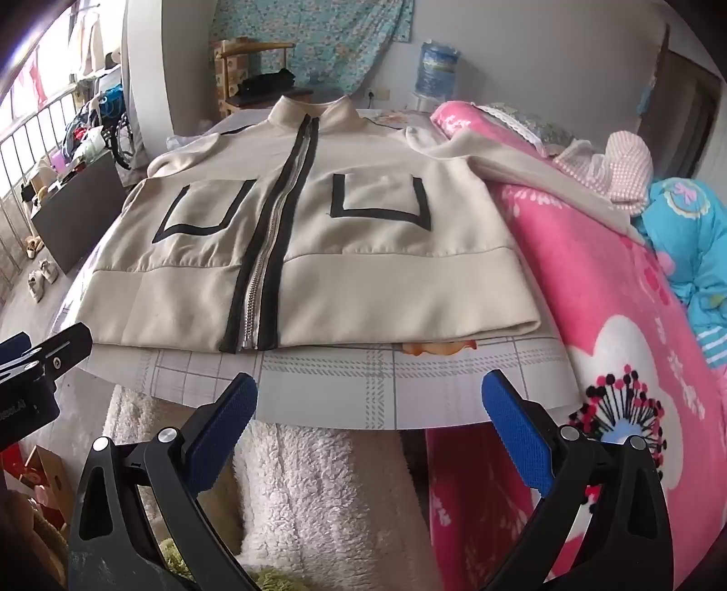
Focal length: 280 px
The point at (263, 221) lies at roughly 25.8 cm from the camera.
Along the camera's viewing axis, the pink blanket located at (591, 281) is 21.6 cm out.
The estimated depth of the point at (405, 424) from the camera is 16.4 cm.
